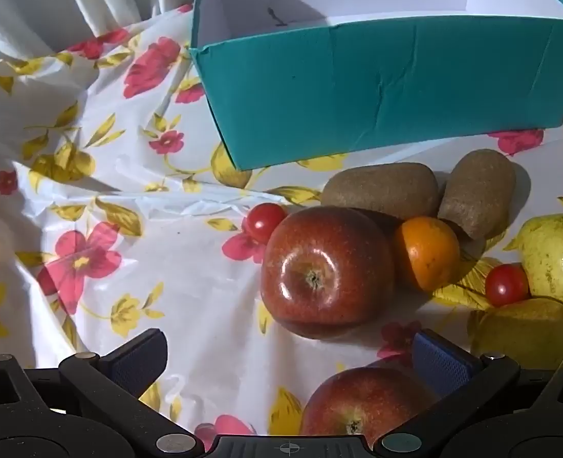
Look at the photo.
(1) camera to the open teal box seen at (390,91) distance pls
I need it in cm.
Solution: I'd estimate 22.6cm.
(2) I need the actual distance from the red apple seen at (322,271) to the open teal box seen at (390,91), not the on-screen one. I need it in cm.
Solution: Straight line: 12.8cm.
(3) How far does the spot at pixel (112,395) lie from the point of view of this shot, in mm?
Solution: Around 75mm.
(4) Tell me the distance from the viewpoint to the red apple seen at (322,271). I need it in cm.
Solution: 17.4cm from the camera.
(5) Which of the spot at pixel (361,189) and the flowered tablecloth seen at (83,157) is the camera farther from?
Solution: It would be the flowered tablecloth seen at (83,157).
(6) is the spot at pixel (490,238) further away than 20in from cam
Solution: No
